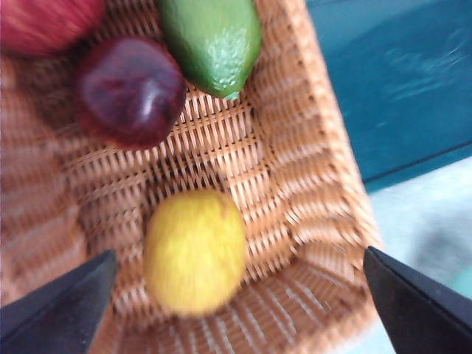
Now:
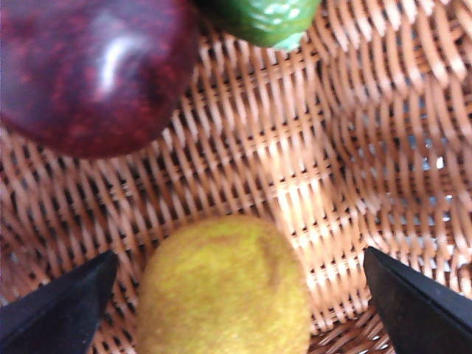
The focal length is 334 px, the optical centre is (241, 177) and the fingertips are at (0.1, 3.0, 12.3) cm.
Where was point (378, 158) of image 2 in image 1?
[286, 164]
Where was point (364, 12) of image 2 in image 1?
[270, 83]
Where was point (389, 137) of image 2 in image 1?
[289, 150]
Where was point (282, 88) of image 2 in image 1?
[231, 122]
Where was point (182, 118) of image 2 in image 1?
[173, 138]
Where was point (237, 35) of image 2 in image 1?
[205, 92]
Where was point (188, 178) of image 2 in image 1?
[175, 174]
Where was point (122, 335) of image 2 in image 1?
[134, 276]
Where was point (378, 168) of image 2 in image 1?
[287, 170]
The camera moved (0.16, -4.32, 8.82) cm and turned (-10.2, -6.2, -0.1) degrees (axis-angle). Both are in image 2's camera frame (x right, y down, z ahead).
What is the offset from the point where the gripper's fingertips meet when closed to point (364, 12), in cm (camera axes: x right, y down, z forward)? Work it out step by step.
In image 1: (270, 83)
Lens distortion: small
With the camera's turn undone = (270, 83) rotated by (10.2, 6.2, 0.1) degrees = (311, 13)
Parallax in x = 311 - 364 = -53 px
Pixels from centre = 311 - 241 = 70 px
Depth = (focal length * move right - pixels from centre * move ahead) / parallax = (334 * 0.16 - 70 * 8.82) / (-53) = (53.44 - 617.4) / (-53) = -563.96 / (-53) = 10.6 cm
Right of the camera = (x - centre x) * depth / focal length = (364 - 241) * 10.6 / 334 = 3.9 cm
Down from the camera = (y - centre y) * depth / focal length = (12 - 177) * 10.6 / 334 = -5.2 cm
From the fingertips = (right, down, depth) - fingertips = (3.9, -5.2, 10.6) - (0.1, 3.0, 12.3) = (3.8, -8.2, -1.7) cm
Between the fingers? no
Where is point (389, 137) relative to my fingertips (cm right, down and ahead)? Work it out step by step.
In image 1: (289, 150)
Lens distortion: small
With the camera's turn undone = (289, 150) rotated by (10.2, 6.2, 0.1) degrees = (329, 87)
Parallax in x = 329 - 389 = -60 px
Pixels from centre = 329 - 241 = 88 px
Depth = (focal length * move right - pixels from centre * move ahead) / parallax = (334 * 0.16 - 88 * 8.82) / (-60) = (53.44 - 776.16) / (-60) = -722.72 / (-60) = 12.0 cm
Right of the camera = (x - centre x) * depth / focal length = (389 - 241) * 12.0 / 334 = 5.3 cm
Down from the camera = (y - centre y) * depth / focal length = (137 - 177) * 12.0 / 334 = -1.4 cm
From the fingertips = (right, down, depth) - fingertips = (5.3, -1.4, 12.0) - (0.1, 3.0, 12.3) = (5.2, -4.4, -0.3) cm
Between the fingers? no
